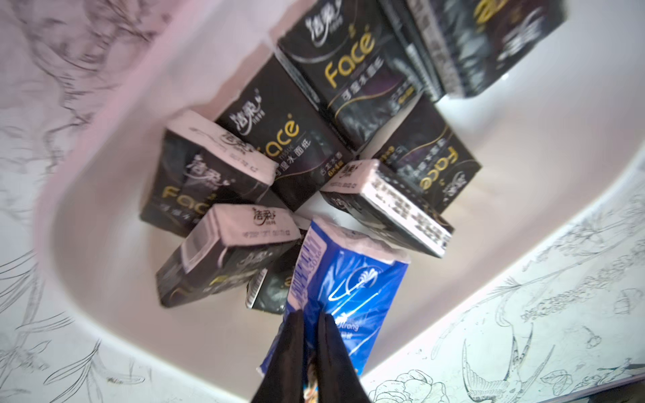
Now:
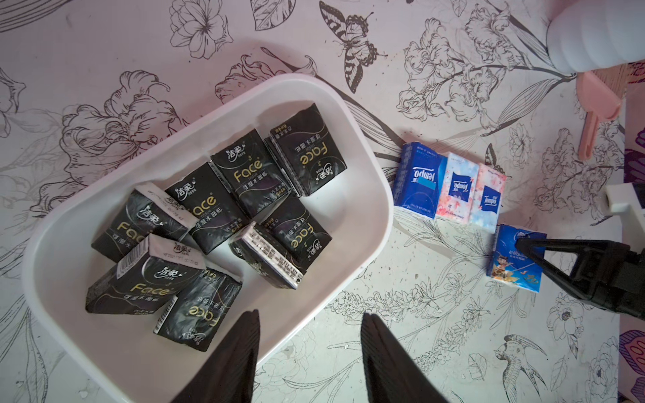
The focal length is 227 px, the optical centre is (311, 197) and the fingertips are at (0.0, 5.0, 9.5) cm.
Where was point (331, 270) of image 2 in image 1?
[493, 223]
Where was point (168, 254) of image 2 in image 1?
[249, 232]
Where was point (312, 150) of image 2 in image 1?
out of view
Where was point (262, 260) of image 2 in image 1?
[392, 223]
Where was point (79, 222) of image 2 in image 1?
[101, 190]
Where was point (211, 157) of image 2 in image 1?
[278, 42]
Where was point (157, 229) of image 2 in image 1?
[222, 192]
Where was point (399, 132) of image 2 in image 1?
out of view
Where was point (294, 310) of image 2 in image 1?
[436, 283]
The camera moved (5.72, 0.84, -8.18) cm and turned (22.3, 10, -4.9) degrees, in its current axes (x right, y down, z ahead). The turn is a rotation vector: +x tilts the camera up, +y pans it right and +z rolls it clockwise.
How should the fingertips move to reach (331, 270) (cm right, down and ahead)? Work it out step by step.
In image 1: (493, 223)
Lens distortion: small
With the camera's turn undone = (493, 223) rotated by (-22.3, -10, 4.9) degrees = (448, 328)
Shift in x = 448 − 331 = 117 px
Pixels from centre = 448 − 311 = 137 px
Depth = (focal length × move right − pixels from centre × move ahead) ÷ shift = (227 × 5.72 − 137 × (-8.18)) ÷ 117 = (1298.44 − (-1120.66)) ÷ 117 = 2419.1 ÷ 117 = 20.7 cm
Right of the camera ≈ 1.8 cm
Down from the camera ≈ 6.2 cm
Offset = (right, down, depth) − fingertips = (1.8, 6.2, 20.7) − (0.0, 5.0, 9.5) = (1.8, 1.2, 11.2) cm
Between the fingers? no
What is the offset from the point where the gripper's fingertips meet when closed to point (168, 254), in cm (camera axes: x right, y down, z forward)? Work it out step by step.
In image 1: (249, 232)
Lens distortion: small
With the camera's turn undone = (249, 232) rotated by (-22.3, -10, 4.9) degrees = (182, 332)
Shift in y = 332 − 254 = 78 px
Pixels from centre = 332 − 197 = 135 px
Depth = (focal length × move down − pixels from centre × move ahead) ÷ shift = (227 × 0.84 − 135 × (-8.18)) ÷ 78 = (190.68 − (-1104.3)) ÷ 78 = 1294.98 ÷ 78 = 16.6 cm
Right of the camera ≈ -10.5 cm
Down from the camera ≈ 3.8 cm
Offset = (right, down, depth) − fingertips = (-10.5, 3.8, 16.6) − (0.0, 5.0, 9.5) = (-10.5, -1.2, 7.1) cm
Between the fingers? no
